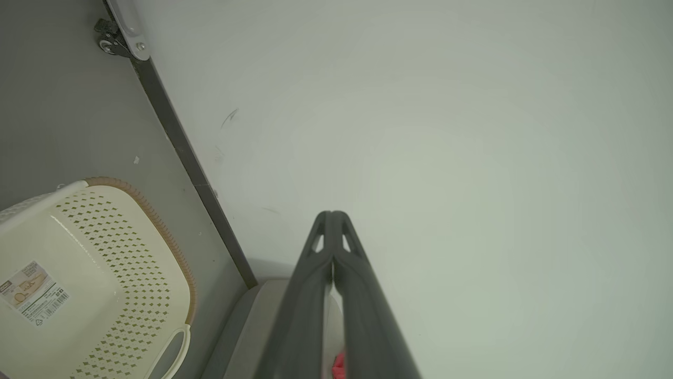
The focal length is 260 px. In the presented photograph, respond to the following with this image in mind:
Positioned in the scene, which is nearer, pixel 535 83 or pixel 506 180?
pixel 535 83

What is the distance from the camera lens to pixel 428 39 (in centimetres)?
44.2

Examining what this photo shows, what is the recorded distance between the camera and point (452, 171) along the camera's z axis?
58.3cm

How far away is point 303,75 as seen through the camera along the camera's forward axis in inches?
19.72

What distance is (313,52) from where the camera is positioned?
1.558 feet

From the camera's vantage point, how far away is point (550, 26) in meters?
0.41

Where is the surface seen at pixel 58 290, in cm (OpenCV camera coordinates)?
(-41.5, 15.7, 35.1)

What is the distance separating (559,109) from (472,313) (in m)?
0.66

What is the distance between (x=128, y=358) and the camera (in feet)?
1.18

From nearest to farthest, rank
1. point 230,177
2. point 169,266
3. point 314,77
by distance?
point 169,266 < point 314,77 < point 230,177

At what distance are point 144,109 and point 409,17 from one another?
1.859ft

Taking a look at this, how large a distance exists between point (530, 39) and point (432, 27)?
0.547 ft

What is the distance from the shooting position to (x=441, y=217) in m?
0.66

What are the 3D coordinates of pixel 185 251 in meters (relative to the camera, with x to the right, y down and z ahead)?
(-0.378, 0.168, 0.628)

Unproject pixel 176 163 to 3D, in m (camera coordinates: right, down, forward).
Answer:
(-0.397, -0.050, 0.622)

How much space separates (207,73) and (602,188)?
89.9cm

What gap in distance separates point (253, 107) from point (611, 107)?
2.322ft

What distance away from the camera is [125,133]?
497mm

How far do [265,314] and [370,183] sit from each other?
0.42 meters

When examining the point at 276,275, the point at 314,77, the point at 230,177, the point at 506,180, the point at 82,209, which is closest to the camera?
the point at 82,209

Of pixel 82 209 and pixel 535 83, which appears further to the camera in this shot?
pixel 535 83

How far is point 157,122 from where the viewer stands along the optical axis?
575mm
